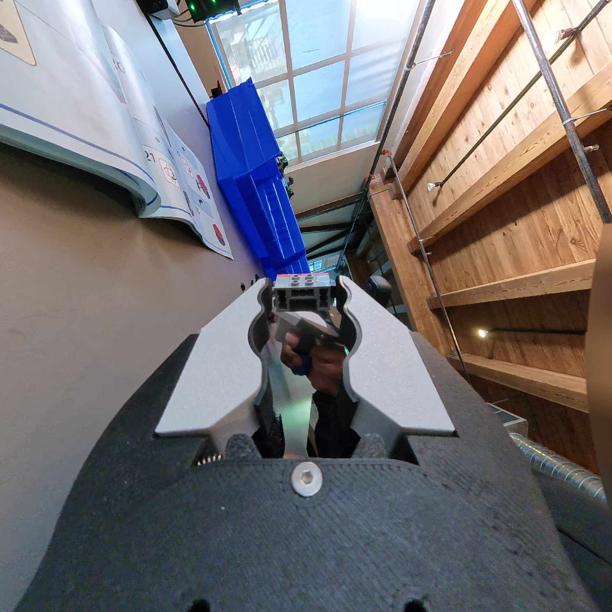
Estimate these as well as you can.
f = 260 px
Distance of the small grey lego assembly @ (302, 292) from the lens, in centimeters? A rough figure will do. 15 cm
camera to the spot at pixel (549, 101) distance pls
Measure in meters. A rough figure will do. 2.29 m
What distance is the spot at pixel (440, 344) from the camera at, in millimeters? 4996 mm
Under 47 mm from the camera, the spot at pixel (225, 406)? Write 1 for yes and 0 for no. 0
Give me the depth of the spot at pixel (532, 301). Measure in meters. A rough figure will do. 3.13 m
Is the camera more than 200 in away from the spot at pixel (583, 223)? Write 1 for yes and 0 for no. 0
